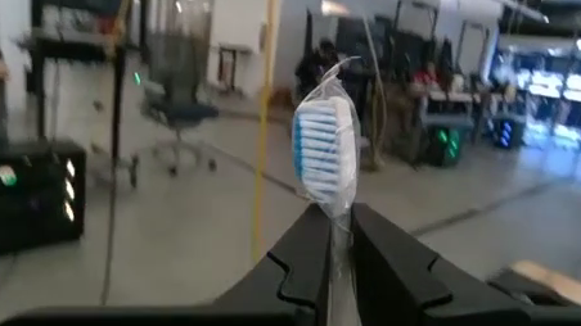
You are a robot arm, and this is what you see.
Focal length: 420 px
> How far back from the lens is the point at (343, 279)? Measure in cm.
9.6cm
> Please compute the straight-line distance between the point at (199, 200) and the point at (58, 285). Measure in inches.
45.1in
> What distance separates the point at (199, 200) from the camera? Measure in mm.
2823mm
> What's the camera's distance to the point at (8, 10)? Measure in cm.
274.2cm
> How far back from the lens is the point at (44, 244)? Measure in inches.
79.3in
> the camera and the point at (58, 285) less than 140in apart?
Yep
